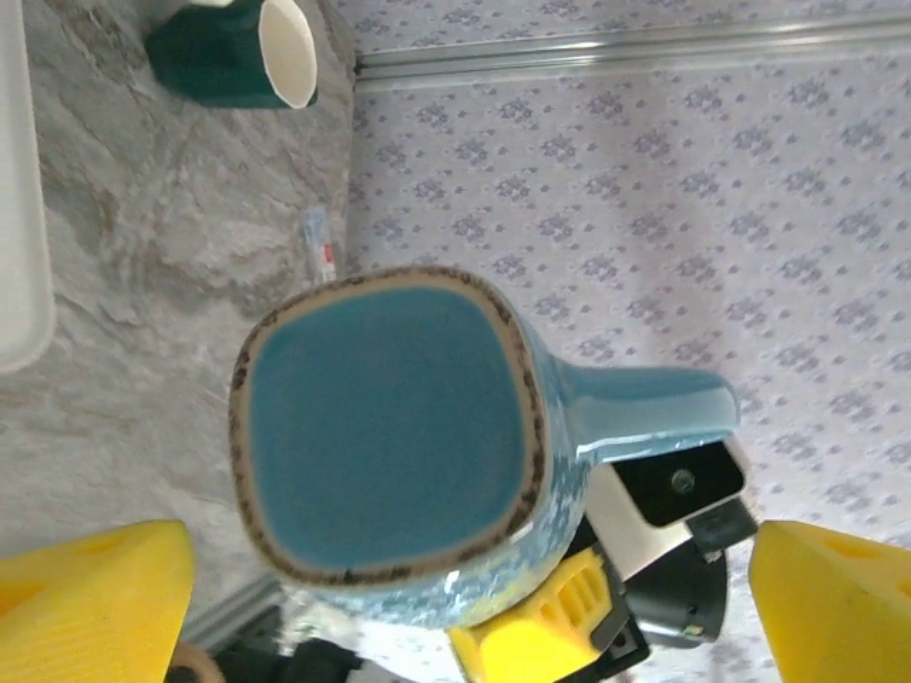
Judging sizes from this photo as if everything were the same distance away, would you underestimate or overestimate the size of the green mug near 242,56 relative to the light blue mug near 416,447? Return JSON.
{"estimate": "underestimate"}
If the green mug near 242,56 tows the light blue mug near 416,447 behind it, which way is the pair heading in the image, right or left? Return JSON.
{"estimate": "left"}
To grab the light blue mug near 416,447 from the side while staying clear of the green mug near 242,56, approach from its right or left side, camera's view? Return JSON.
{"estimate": "right"}
